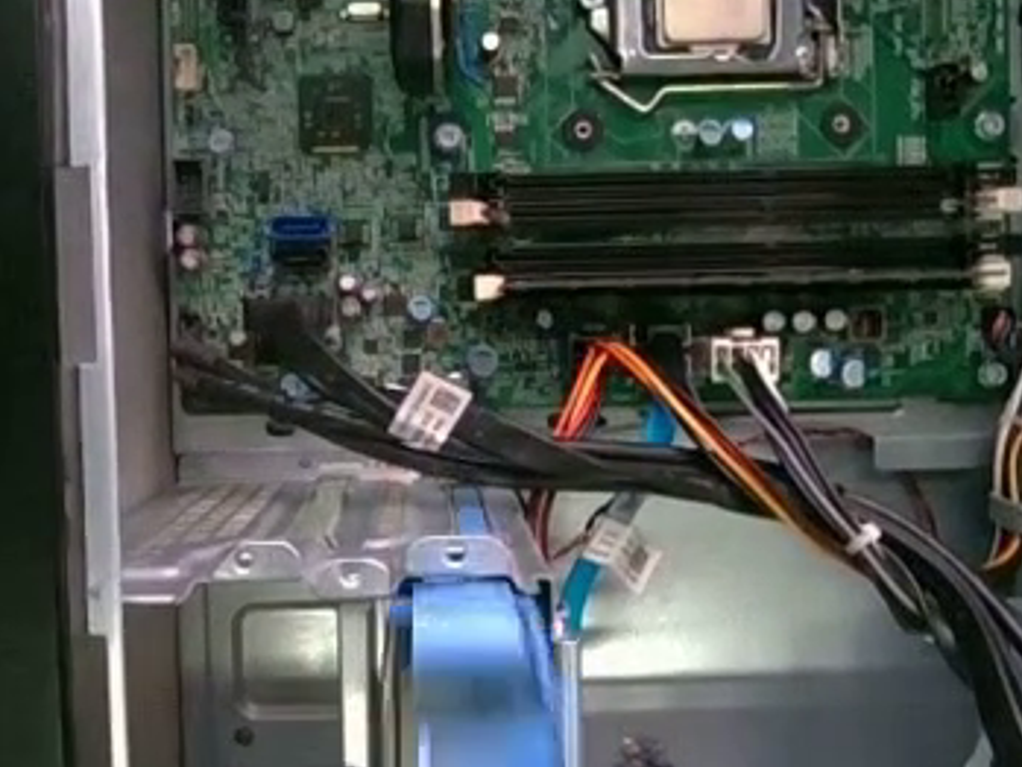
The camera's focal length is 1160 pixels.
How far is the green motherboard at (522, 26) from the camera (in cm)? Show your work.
Actual size ~ 24.4 cm
Edges: (168, 26), (1011, 26)
Size in pixels = 1011 - 168 = 843 px
Distance = focal length * actual size / size in pixels = 1160 * 24.4 / 843 = 33.6 cm
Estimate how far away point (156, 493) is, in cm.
32.3
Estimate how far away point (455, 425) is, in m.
0.27
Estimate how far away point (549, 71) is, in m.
0.33
